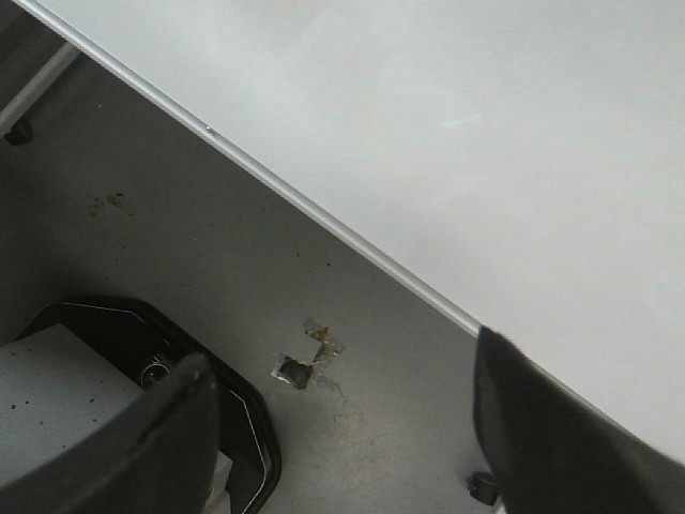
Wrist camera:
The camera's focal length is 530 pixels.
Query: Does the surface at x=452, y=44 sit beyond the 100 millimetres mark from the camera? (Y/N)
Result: Y
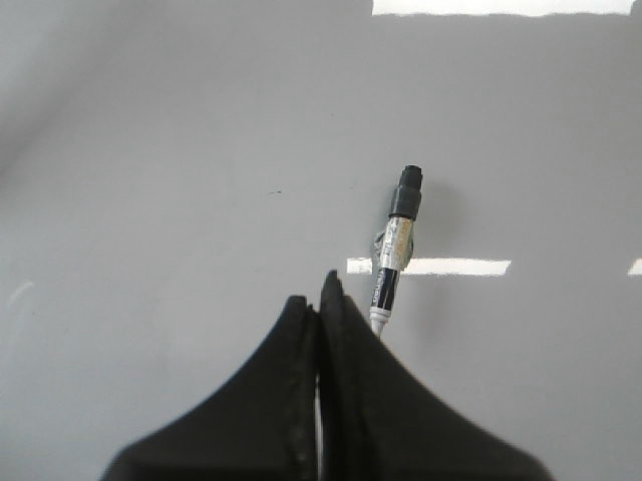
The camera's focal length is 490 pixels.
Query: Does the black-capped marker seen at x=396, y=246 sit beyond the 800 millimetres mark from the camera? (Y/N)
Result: N
